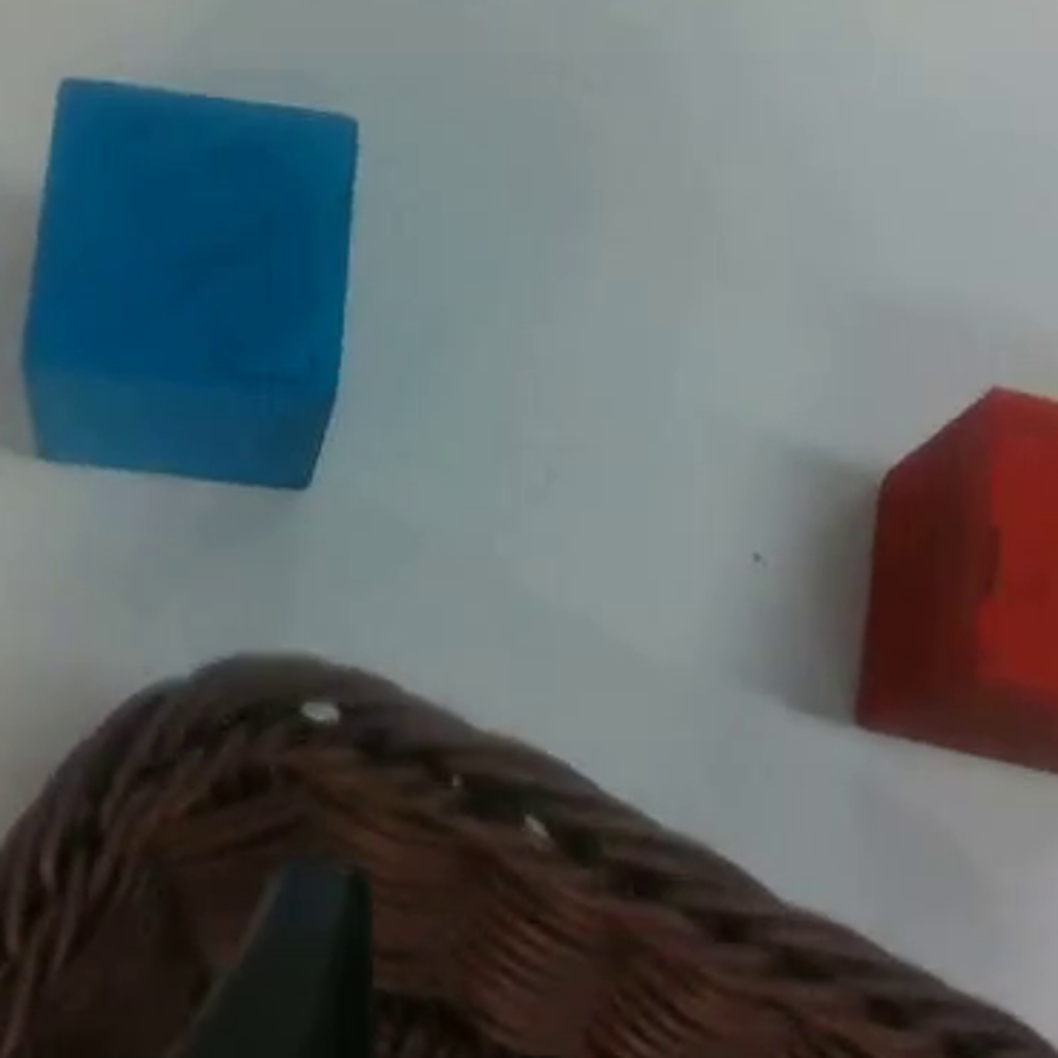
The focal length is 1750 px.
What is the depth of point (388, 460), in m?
0.321
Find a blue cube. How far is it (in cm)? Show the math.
Position in the image: (196, 213)
Edge pixels: (167, 471), (213, 98)
Size in the image = √((213 − 167)² + (471 − 98)²) = 376 px
Physical size ≈ 6.5 cm
Distance = focal length × physical size / size in the image = 1750 × 6.5 / 376 = 30.3 cm
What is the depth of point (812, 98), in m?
0.355
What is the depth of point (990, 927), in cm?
30.8
